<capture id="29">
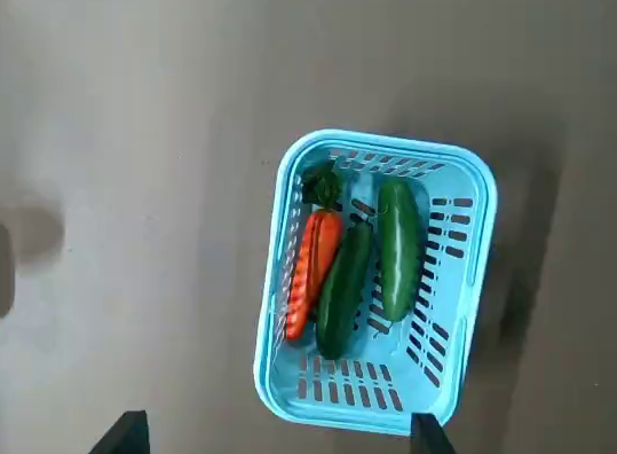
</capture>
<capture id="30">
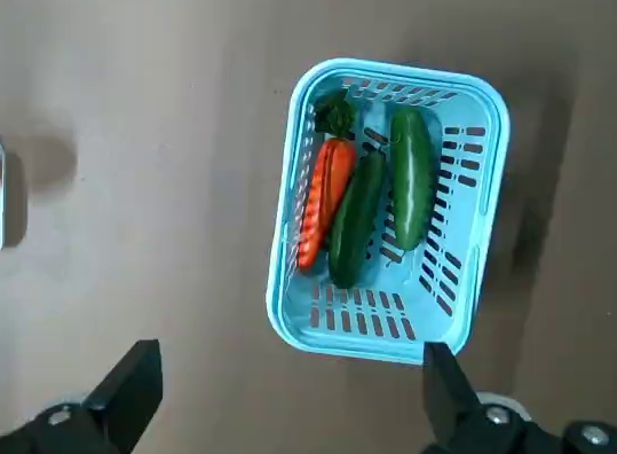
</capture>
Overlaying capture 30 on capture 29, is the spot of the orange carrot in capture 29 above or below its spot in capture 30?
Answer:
below
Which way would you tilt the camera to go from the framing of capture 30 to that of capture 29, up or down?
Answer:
up
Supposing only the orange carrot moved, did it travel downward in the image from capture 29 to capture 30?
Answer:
no
